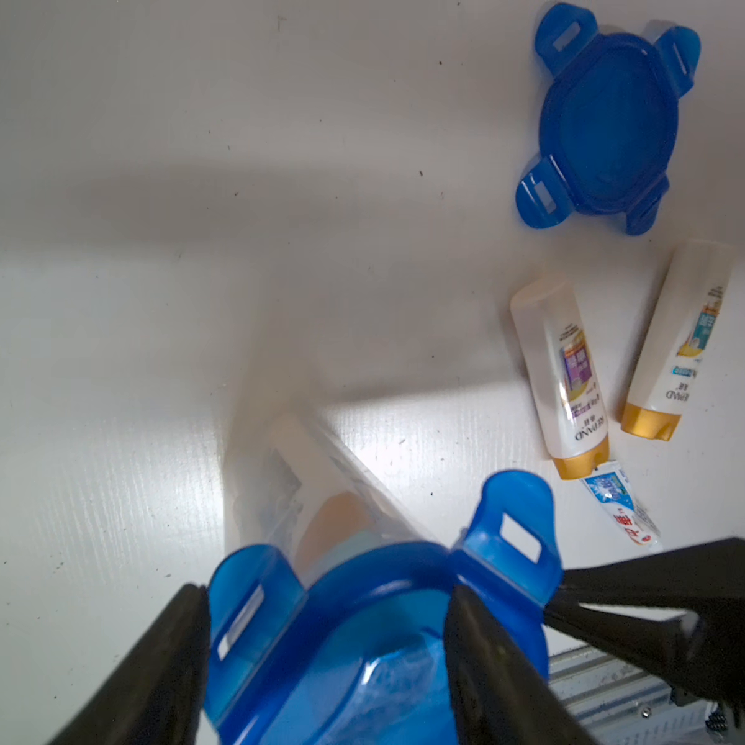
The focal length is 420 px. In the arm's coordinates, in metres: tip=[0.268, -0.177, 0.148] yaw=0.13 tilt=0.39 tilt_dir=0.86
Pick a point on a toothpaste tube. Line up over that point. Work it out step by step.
Toothpaste tube: pixel (619, 510)
Going straight down, the gripper lands at: (254, 418)
Error right in the picture: about 0.246 m
Error up in the picture: about -0.082 m
Picture right, in the arm's axes = (cos(yaw), sin(yaw)) = (cos(0.13), sin(0.13)) = (0.992, 0.130)
Picture up, in the arm's axes = (-sin(yaw), cos(yaw)) = (-0.130, 0.992)
Move = error right * picture right + error up * picture up = 0.246 * (0.992, 0.130) + (-0.082) * (-0.130, 0.992) = (0.255, -0.049) m
Target = tip + move = (0.268, -0.177) + (0.255, -0.049) = (0.523, -0.226) m
Distance to move = sqrt(0.255^2 + (-0.049)^2) = 0.260 m
Lined up already (within 0.02 m)? 0.260 >= 0.02, so no
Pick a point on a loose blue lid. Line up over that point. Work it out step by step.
Loose blue lid: pixel (604, 123)
Going straight down, the gripper lands at: (254, 418)
Error right in the picture: about 0.194 m
Error up in the picture: about 0.144 m
Picture right, in the arm's axes = (cos(yaw), sin(yaw)) = (cos(0.13), sin(0.13)) = (0.992, 0.130)
Picture up, in the arm's axes = (-sin(yaw), cos(yaw)) = (-0.130, 0.992)
Move = error right * picture right + error up * picture up = 0.194 * (0.992, 0.130) + 0.144 * (-0.130, 0.992) = (0.174, 0.168) m
Target = tip + move = (0.268, -0.177) + (0.174, 0.168) = (0.442, -0.009) m
Distance to move = sqrt(0.174^2 + 0.168^2) = 0.242 m
Lined up already (within 0.02 m)? 0.242 >= 0.02, so no
